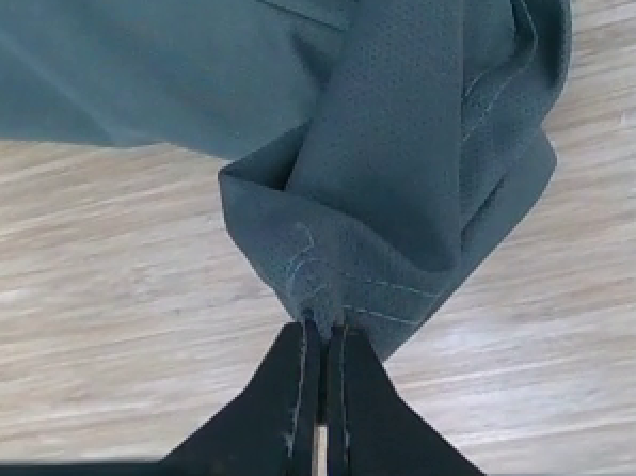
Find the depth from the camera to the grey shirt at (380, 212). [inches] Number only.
7.9
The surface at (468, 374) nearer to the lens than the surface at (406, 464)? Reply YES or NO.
NO
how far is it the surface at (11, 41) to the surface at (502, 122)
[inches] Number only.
5.8
